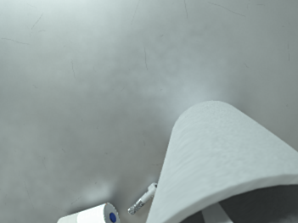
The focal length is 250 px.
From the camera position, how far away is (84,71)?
0.168 meters

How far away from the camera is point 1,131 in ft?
0.616

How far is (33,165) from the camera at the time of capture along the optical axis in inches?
7.70

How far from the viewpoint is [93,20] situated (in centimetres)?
15.7

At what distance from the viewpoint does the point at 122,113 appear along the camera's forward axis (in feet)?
0.576

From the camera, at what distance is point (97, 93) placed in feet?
0.566

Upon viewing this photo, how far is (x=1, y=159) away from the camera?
19.7 centimetres

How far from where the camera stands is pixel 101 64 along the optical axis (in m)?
0.166

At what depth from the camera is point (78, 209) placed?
0.677 feet
